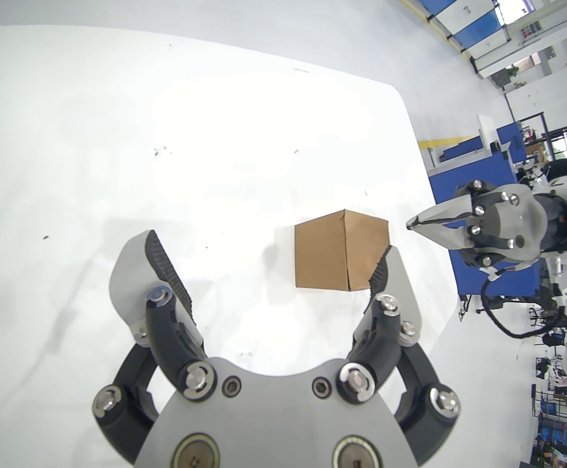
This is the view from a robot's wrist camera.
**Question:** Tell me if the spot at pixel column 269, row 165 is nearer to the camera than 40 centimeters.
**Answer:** yes

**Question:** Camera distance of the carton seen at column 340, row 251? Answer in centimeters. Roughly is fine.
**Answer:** 21 centimeters

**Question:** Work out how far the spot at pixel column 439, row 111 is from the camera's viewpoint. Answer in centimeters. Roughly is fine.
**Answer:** 279 centimeters

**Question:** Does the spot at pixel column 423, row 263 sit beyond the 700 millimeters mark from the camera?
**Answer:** no

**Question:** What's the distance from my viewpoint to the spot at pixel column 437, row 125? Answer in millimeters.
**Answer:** 2656 millimeters

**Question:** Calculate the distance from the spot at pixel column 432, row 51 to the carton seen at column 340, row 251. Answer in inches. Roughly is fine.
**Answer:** 194 inches

